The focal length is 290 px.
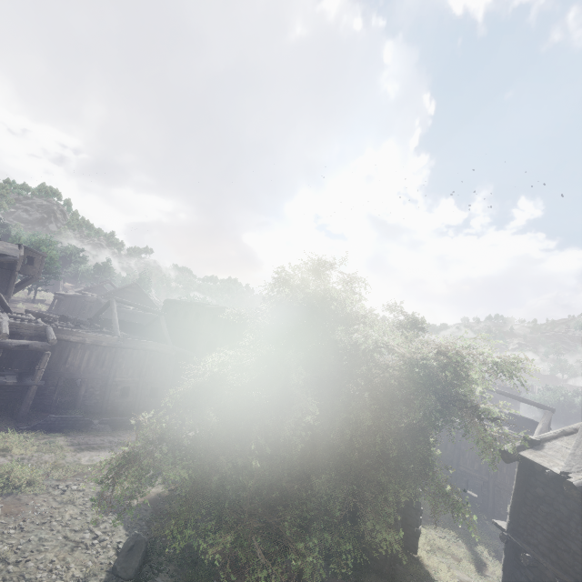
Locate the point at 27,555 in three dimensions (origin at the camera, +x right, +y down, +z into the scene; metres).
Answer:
(-7.97, 7.99, 8.80)

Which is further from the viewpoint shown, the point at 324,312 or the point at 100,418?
the point at 100,418

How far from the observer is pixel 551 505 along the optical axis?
9250mm

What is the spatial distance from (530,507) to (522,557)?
1.49m

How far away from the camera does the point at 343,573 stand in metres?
11.8

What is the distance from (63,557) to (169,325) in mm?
25570

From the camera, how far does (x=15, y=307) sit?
4134 cm

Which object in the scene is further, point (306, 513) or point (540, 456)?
point (540, 456)

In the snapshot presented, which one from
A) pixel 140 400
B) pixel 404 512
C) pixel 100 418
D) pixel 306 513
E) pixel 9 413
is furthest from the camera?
pixel 140 400

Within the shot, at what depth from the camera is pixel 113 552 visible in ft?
32.0

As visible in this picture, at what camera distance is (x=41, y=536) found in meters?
9.66

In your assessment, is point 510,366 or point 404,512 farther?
point 404,512

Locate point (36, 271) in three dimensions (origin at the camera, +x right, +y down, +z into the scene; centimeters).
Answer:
(-2945, -227, 3372)

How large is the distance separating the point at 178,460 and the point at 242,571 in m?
7.48

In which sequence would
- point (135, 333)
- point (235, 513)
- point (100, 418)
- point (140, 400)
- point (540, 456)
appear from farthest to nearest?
1. point (135, 333)
2. point (140, 400)
3. point (100, 418)
4. point (540, 456)
5. point (235, 513)

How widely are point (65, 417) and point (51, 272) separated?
41.5 m

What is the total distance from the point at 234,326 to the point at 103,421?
17.4 meters

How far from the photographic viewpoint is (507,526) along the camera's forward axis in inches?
407

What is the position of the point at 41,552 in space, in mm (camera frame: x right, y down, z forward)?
(-7781, 8149, 9070)

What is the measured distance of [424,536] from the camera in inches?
636

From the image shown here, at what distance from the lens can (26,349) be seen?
17.6m

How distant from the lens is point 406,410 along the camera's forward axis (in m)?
7.01

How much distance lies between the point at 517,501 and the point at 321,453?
802 cm
